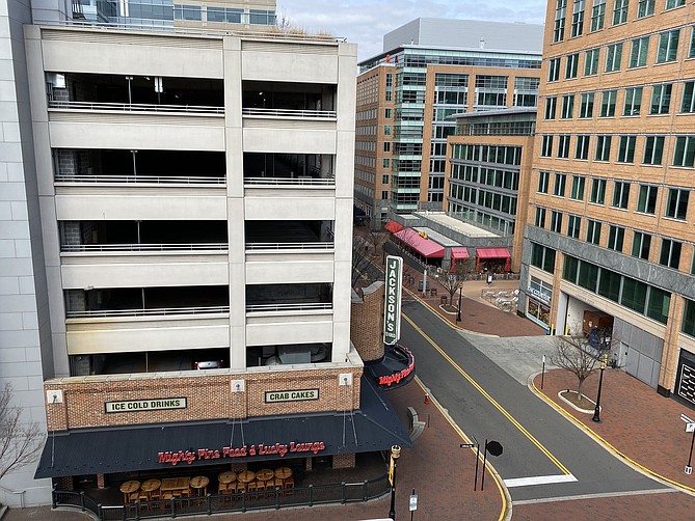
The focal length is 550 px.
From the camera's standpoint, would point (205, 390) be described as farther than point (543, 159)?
No

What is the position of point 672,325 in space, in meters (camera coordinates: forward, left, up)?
(35.76, -21.07, -4.21)

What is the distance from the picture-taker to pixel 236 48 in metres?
23.0

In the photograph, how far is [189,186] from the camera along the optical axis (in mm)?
24038

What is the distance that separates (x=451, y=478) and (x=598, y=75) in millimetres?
32495

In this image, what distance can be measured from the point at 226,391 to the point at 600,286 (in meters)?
31.4

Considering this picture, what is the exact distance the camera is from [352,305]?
3237cm

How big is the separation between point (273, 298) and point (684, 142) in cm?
2741

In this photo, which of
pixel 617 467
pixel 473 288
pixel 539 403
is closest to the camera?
pixel 617 467

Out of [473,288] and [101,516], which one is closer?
[101,516]

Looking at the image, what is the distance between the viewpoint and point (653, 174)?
122ft

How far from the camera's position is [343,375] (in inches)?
1042

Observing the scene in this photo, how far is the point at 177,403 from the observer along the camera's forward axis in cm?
2537

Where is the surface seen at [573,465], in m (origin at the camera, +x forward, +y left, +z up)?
(28.97, -11.89, -10.77)

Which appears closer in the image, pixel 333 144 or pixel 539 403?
pixel 333 144

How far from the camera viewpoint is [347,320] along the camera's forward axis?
27.2 metres

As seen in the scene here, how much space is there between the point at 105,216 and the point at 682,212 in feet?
110

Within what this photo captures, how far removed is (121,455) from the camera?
2368 centimetres

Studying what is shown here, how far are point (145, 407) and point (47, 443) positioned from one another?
13.8 ft

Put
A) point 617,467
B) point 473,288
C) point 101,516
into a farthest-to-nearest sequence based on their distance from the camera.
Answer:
point 473,288 → point 617,467 → point 101,516

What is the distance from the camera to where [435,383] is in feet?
127

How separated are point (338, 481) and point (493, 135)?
179 feet

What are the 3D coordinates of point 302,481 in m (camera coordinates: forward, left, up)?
(27.02, 2.18, -10.80)
